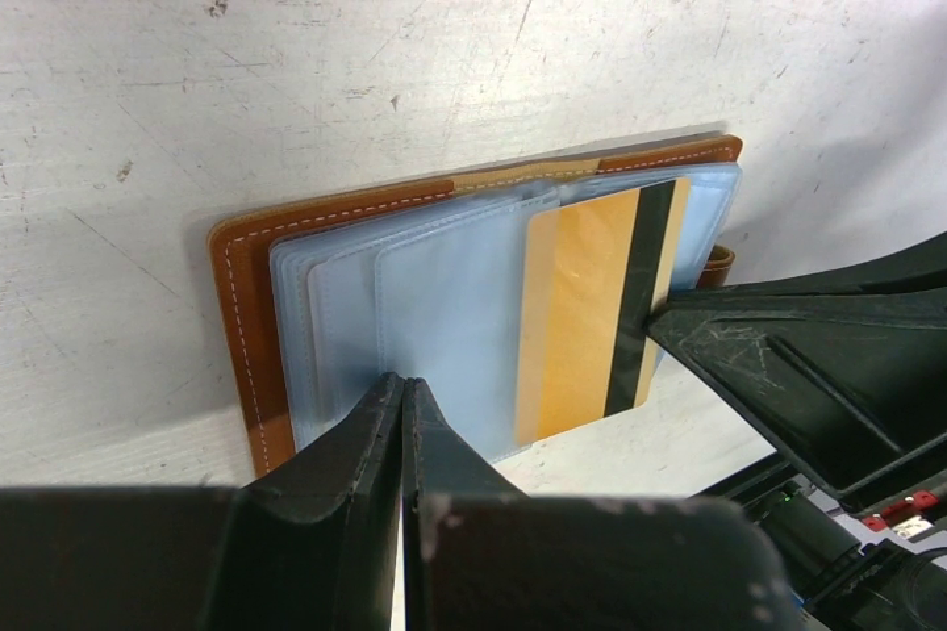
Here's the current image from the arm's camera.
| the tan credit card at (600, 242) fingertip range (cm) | 6.7 |
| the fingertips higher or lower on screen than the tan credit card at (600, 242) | lower |
